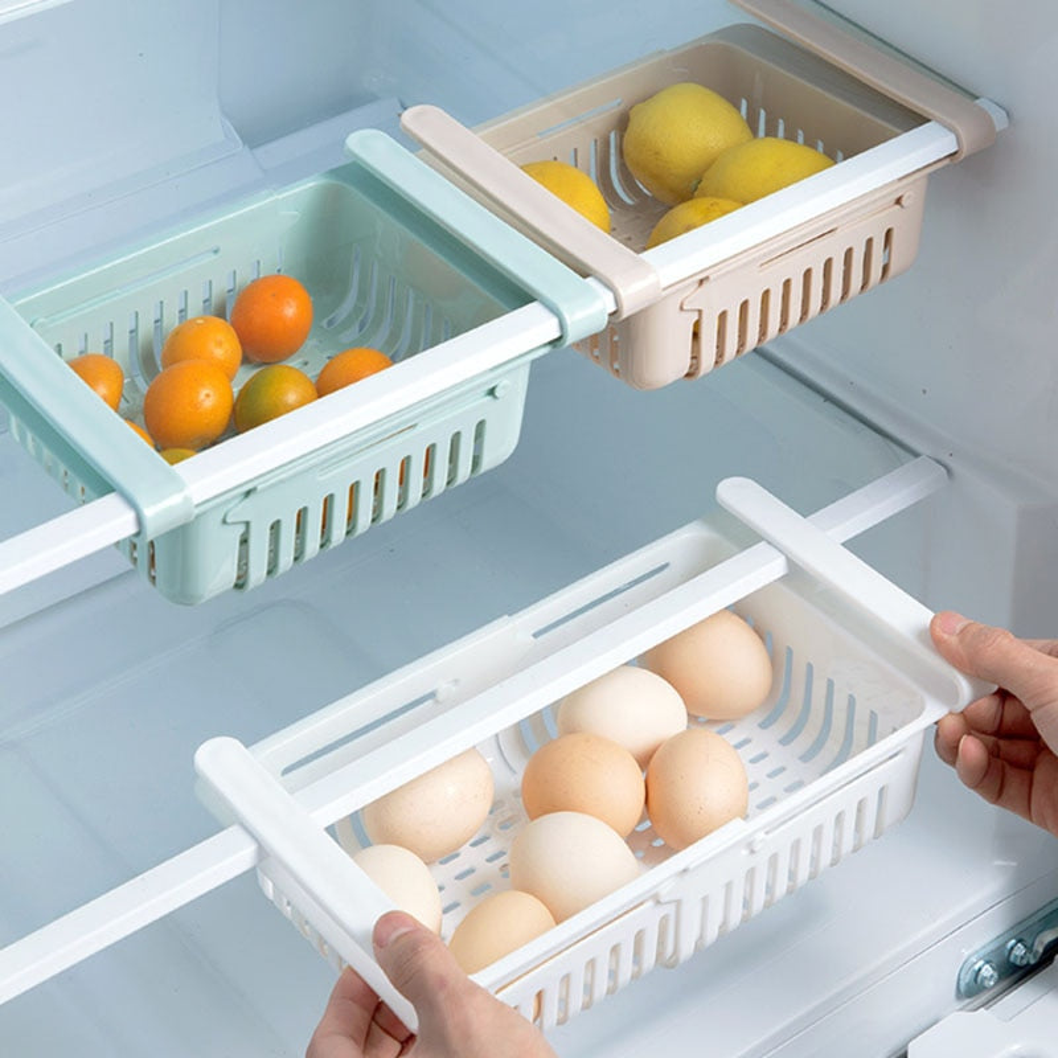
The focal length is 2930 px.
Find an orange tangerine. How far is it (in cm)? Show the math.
Pixel: (271, 318)
Edges: (258, 363), (284, 275)
Apparent size = sqrt((284 - 258)**2 + (363 - 275)**2) = 92 px
Actual size ~ 3.9 cm
Depth = focal length * actual size / apparent size = 2930 * 3.9 / 92 = 124.2 cm
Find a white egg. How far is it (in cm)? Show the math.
Pixel: (434, 808)
Edges: (372, 840), (491, 779)
Apparent size = sqrt((491 - 372)**2 + (840 - 779)**2) = 134 px
Actual size ~ 6.0 cm
Depth = focal length * actual size / apparent size = 2930 * 6.0 / 134 = 131.2 cm
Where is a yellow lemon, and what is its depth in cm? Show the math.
Pixel: (759, 168)
Edges: (698, 184), (832, 159)
Apparent size = sqrt((832 - 698)**2 + (184 - 159)**2) = 136 px
Actual size ~ 6.1 cm
Depth = focal length * actual size / apparent size = 2930 * 6.1 / 136 = 131.4 cm
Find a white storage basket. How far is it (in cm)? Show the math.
Pixel: (562, 646)
Edges: (261, 868), (927, 651)
Apparent size = sqrt((927 - 261)**2 + (868 - 651)**2) = 700 px
Actual size ~ 31.4 cm
Depth = focal length * actual size / apparent size = 2930 * 31.4 / 700 = 131.4 cm
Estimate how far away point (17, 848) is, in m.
1.47
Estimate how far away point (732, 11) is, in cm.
140.1
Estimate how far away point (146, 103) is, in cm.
144.1
